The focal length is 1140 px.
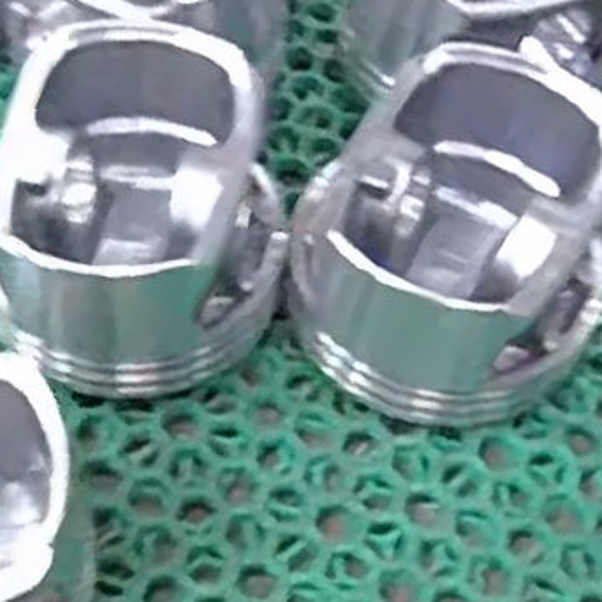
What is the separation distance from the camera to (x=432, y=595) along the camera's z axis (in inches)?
9.83

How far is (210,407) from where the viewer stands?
0.895 ft

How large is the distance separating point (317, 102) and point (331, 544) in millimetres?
134

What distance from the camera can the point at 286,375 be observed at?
278 mm

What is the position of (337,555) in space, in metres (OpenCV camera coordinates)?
(0.008, 0.057, 0.254)

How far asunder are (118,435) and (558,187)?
0.12 m

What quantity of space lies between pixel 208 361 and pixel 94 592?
0.06m

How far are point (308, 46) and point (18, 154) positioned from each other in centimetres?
11.7

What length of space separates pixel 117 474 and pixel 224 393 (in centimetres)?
3.3

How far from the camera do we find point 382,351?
265mm

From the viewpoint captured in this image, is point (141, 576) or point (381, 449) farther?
point (381, 449)

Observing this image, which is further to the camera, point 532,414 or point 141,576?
point 532,414

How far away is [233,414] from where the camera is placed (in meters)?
0.27

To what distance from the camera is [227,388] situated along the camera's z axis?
0.28 meters

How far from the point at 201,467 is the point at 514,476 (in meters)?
0.07

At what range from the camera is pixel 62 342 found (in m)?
0.26

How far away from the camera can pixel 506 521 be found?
261 millimetres

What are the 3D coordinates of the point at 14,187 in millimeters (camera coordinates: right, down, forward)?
(-63, -25, 251)

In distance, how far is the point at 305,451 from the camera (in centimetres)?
26.7

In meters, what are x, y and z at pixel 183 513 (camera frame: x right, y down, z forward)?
(-0.027, 0.048, 0.257)
